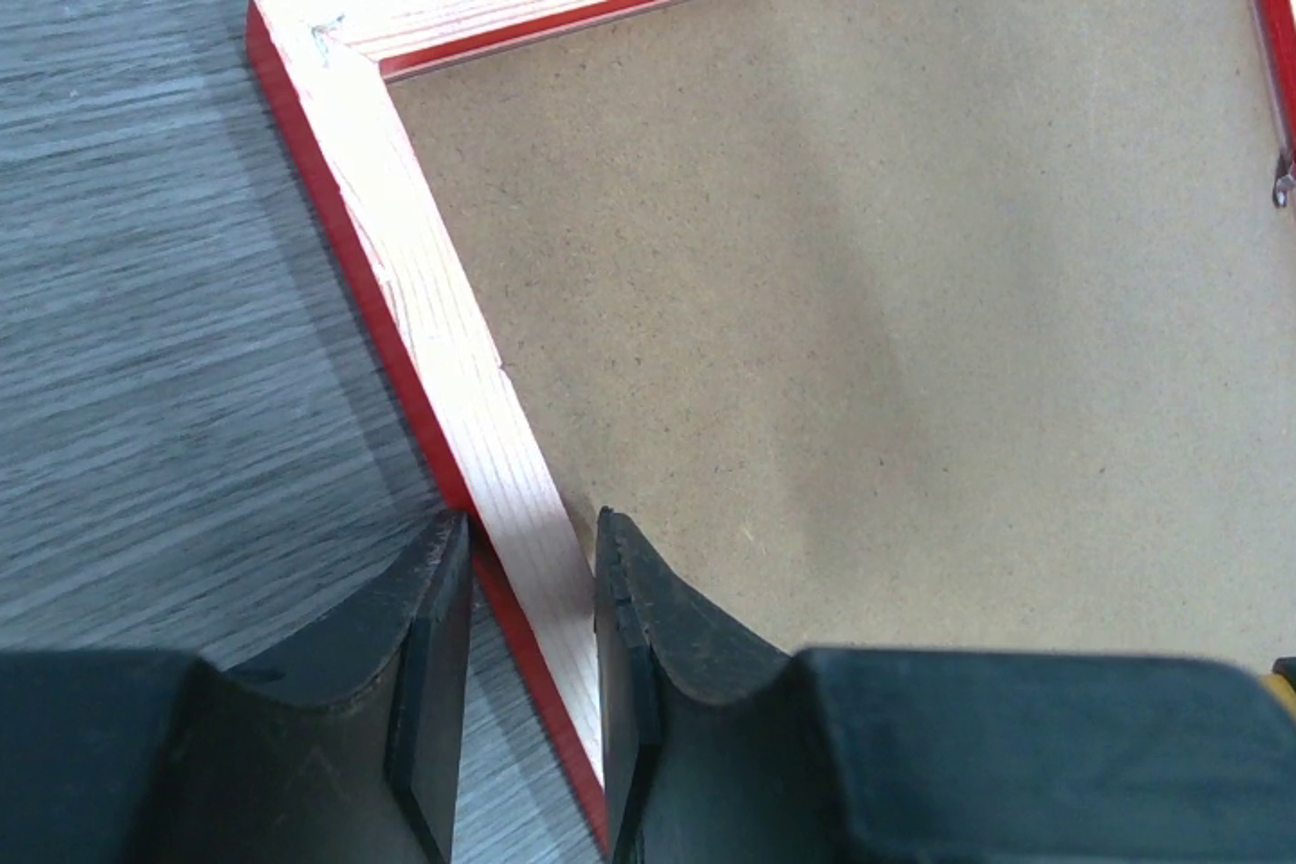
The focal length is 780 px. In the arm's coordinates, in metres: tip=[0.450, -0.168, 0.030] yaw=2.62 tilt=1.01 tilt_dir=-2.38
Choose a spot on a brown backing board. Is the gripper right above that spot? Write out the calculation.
Brown backing board: pixel (877, 243)
Going straight down, the gripper lands at: (528, 530)
Gap right in the image ≈ 0.090 m
Gap up in the image ≈ 0.067 m
Image right, in the arm's axes = (cos(yaw), sin(yaw)) = (cos(2.62), sin(2.62)) = (-0.867, 0.498)
Image up, in the arm's axes = (-sin(yaw), cos(yaw)) = (-0.498, -0.867)
Move = gap right · image right + gap up · image up = 0.090 · (-0.867, 0.498) + 0.067 · (-0.498, -0.867) = (-0.111, -0.013) m
Target = tip + move = (0.450, -0.168) + (-0.111, -0.013) = (0.339, -0.181) m
Length of the move = √((-0.111)² + (-0.013)²) = 0.112 m
Lined up (within 0.02 m)? 0.112 ≥ 0.02, so no
